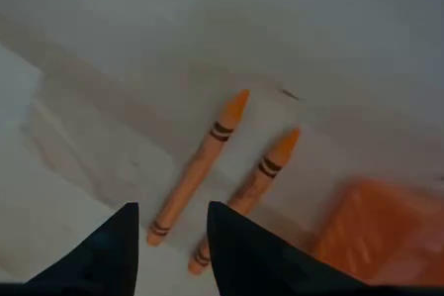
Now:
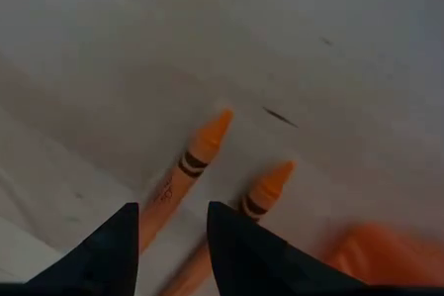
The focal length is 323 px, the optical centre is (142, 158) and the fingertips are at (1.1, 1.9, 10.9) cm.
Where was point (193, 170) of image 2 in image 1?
[222, 135]
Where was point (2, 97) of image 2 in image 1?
[80, 89]
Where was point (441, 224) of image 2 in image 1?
[432, 177]
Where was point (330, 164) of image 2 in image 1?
[331, 129]
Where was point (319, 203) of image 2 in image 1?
[325, 161]
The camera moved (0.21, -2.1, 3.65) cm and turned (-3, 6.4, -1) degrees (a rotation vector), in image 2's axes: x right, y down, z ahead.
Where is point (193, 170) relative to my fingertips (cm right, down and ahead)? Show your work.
Same point in image 1: (222, 135)
Lens distortion: small
Corrected for the turn = (222, 135) rotated by (3, -6.4, 1) degrees = (185, 120)
Shift in y = 120 - 170 = -50 px
Pixels from centre = 120 - 158 = -38 px
Depth = (focal length * move down - pixels from centre * move ahead) / shift = (323 * (-2.1) - (-38) * 3.65) / (-50) = (-678.3 - (-138.7)) / (-50) = -539.6 / (-50) = 10.8 cm
Right of the camera = (x - centre x) * depth / focal length = (193 - 142) * 10.8 / 323 = 1.7 cm
Down from the camera = (y - centre y) * depth / focal length = (170 - 158) * 10.8 / 323 = 0.4 cm
From the fingertips = (right, down, depth) - fingertips = (1.7, 0.4, 10.8) - (1.1, 1.9, 10.9) = (0.6, -1.5, -0.1) cm
Between the fingers? maybe
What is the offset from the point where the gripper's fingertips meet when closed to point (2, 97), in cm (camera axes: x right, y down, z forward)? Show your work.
Same point in image 1: (80, 89)
Lens distortion: small
Corrected for the turn = (80, 89) rotated by (3, -6.4, 1) degrees = (42, 67)
Shift in x = 42 - 2 = 40 px
Pixels from centre = 42 - 142 = -100 px
Depth = (focal length * move right - pixels from centre * move ahead) / shift = (323 * 0.21 - (-100) * 3.65) / 40 = (67.83 - (-365)) / 40 = 432.83 / 40 = 10.8 cm
Right of the camera = (x - centre x) * depth / focal length = (2 - 142) * 10.8 / 323 = -4.7 cm
Down from the camera = (y - centre y) * depth / focal length = (97 - 158) * 10.8 / 323 = -2.0 cm
From the fingertips = (right, down, depth) - fingertips = (-4.7, -2.0, 10.8) - (1.1, 1.9, 10.9) = (-5.8, -3.9, -0.1) cm
Between the fingers? no
